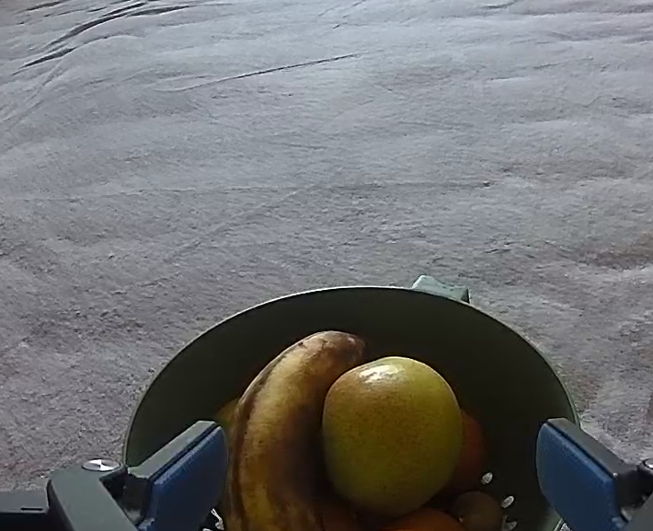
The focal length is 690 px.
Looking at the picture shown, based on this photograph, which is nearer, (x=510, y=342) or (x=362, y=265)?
(x=510, y=342)

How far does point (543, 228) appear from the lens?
0.492m

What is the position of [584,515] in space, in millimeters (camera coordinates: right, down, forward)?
(46, 45, 112)

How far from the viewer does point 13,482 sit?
35.3 cm

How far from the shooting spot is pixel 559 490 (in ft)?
0.412

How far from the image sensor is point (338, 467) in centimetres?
27.0

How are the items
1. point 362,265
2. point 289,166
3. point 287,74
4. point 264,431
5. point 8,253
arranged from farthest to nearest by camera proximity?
point 287,74, point 289,166, point 8,253, point 362,265, point 264,431

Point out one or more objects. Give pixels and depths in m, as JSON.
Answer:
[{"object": "purple bedspread", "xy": [378, 116], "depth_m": 0.664}]

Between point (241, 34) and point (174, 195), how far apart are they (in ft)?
1.382

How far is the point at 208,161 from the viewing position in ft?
2.043

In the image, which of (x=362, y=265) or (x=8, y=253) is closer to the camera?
(x=362, y=265)

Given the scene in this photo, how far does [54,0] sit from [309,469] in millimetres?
1261

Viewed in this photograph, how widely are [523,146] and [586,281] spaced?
0.188m

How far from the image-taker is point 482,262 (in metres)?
0.468

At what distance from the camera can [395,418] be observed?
270 mm

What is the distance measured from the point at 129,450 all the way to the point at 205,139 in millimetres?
436

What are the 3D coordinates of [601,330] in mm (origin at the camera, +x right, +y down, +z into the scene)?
(172, 41, 407)

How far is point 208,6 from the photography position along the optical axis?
1044mm
